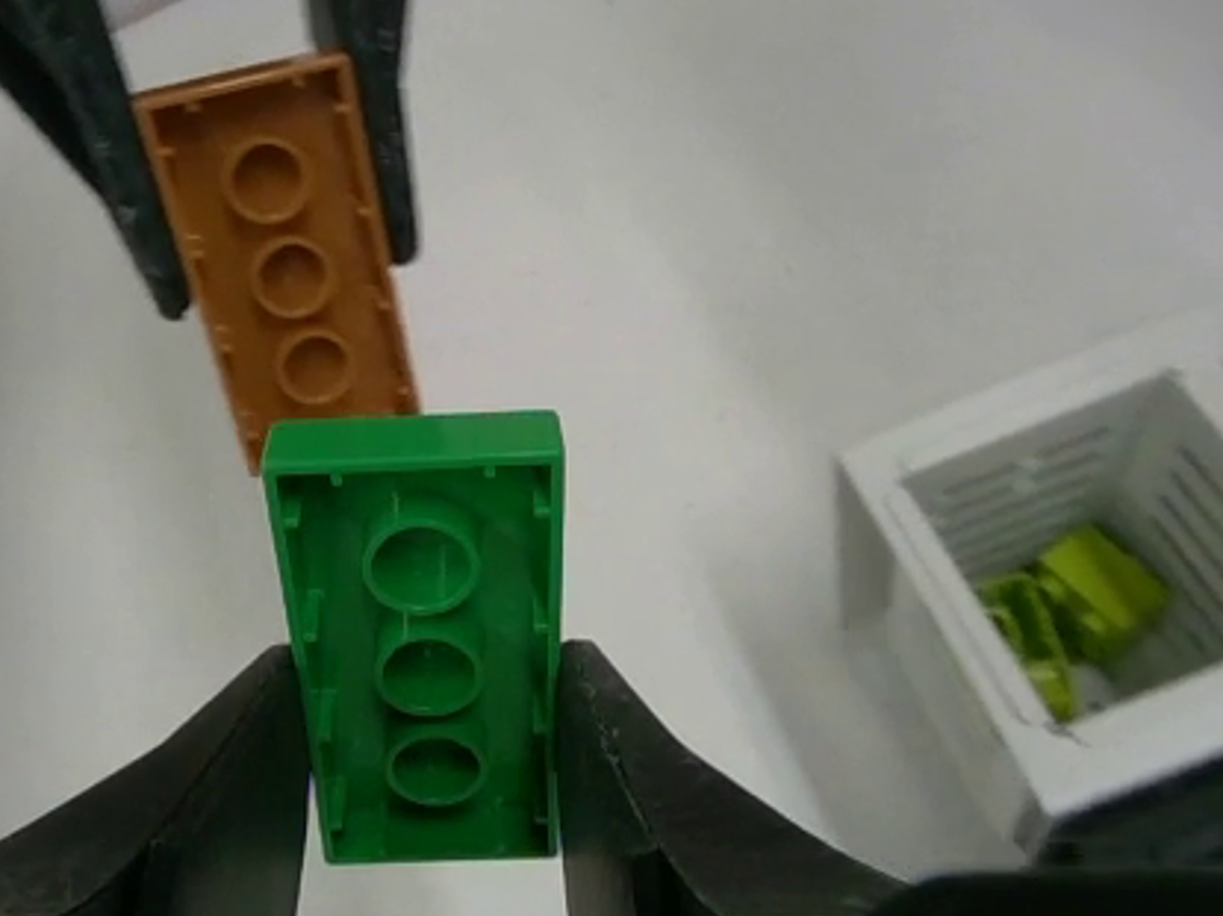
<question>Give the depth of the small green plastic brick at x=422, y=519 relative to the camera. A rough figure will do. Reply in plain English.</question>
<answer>The small green plastic brick at x=422, y=519 sits about 12cm away.</answer>
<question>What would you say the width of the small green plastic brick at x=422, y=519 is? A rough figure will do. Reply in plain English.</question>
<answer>Around 3cm across.</answer>
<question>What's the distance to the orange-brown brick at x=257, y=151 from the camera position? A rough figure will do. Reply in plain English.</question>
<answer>It's about 18cm away.</answer>
